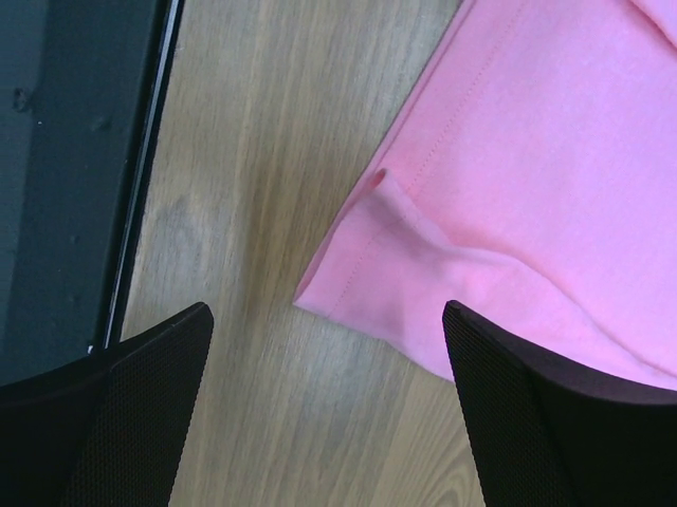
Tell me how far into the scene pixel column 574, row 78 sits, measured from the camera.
181 mm.
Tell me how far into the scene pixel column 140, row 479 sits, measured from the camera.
97 mm.
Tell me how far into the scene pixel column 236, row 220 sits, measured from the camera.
185 mm.
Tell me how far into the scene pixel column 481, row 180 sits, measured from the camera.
188 mm.
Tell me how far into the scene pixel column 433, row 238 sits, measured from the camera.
175 mm.
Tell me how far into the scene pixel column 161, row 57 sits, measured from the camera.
169 mm.
